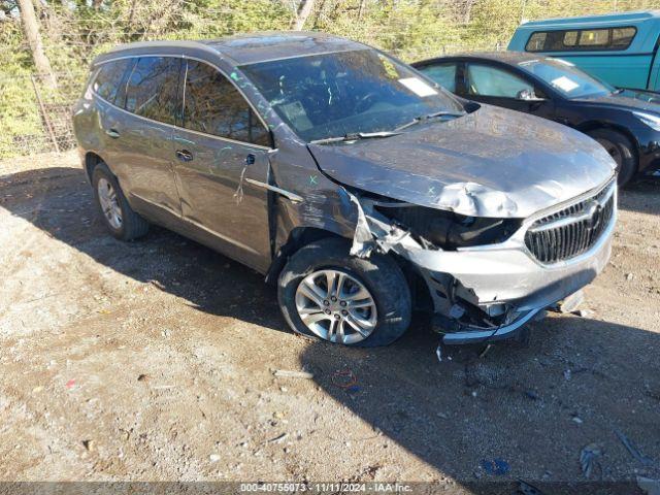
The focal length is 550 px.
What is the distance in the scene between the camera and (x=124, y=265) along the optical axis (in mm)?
5188

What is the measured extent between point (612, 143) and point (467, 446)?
15.1ft

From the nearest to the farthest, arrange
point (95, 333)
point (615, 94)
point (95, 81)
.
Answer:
point (95, 333) < point (95, 81) < point (615, 94)

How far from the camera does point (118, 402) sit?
3303mm

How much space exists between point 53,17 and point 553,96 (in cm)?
996

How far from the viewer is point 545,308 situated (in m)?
3.16

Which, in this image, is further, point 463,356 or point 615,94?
point 615,94

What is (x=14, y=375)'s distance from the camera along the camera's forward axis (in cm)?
364

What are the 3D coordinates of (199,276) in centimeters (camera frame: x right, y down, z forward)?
(-115, 26, 482)

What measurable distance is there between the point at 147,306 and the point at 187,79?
1.82m

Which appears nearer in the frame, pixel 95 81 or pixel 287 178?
pixel 287 178

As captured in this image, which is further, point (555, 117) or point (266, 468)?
point (555, 117)

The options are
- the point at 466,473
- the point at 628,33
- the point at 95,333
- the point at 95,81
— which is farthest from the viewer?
the point at 628,33

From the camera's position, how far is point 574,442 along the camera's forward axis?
276cm

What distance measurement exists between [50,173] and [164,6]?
18.2 ft

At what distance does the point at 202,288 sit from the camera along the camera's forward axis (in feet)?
15.1

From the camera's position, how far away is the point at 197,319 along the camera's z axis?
164 inches

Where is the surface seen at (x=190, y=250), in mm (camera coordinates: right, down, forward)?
(-1377, 25, 5383)

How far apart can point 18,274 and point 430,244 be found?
13.5 ft

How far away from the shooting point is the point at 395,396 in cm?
316

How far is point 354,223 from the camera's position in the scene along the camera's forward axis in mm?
3113

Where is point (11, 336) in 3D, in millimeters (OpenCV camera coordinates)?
(-2398, 672, 4117)

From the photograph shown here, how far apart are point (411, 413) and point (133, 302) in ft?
8.47
